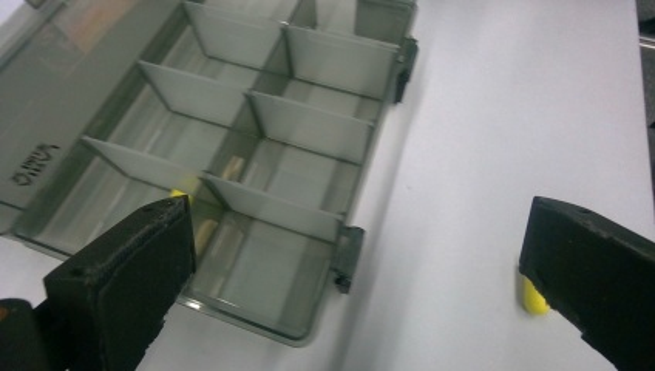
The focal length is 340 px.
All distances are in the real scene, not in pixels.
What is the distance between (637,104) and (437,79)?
0.416 feet

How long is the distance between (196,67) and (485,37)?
0.669 ft

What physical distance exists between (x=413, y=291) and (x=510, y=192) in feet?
0.267

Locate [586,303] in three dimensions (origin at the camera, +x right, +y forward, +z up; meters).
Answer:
(0.056, 0.071, -0.025)

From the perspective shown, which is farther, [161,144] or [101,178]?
[161,144]

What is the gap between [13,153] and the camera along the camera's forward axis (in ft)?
0.652

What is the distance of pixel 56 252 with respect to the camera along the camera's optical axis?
0.137 meters

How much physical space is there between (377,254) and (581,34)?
0.728ft

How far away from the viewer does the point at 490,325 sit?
16.2 cm

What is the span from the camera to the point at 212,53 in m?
0.224

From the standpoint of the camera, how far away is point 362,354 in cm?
15.7

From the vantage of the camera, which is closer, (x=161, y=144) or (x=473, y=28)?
(x=161, y=144)

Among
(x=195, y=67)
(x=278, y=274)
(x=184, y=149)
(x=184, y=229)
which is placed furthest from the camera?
(x=195, y=67)

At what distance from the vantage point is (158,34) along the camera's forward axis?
188 mm

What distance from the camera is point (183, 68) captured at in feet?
0.737

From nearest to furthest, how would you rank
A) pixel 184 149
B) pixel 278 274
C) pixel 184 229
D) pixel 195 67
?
1. pixel 184 229
2. pixel 278 274
3. pixel 184 149
4. pixel 195 67

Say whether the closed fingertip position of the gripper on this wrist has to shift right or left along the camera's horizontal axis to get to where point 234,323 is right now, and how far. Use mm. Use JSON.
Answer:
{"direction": "left", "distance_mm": 45}

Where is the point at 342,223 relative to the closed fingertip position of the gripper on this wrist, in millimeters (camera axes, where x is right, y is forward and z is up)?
(-3, 28, -8)

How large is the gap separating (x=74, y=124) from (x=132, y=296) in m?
0.199

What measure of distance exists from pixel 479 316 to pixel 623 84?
0.188 metres

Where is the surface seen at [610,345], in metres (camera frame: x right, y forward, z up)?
(0.057, 0.067, -0.032)

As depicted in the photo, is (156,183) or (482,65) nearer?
(156,183)

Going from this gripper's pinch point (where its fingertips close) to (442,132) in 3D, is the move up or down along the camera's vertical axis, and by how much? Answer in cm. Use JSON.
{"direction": "up", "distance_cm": 4.0}

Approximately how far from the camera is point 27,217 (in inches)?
5.64

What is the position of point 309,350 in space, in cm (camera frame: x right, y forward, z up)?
(-0.8, 15.8, -7.8)

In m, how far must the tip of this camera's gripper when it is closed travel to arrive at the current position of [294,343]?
0.056

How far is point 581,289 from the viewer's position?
7.2cm
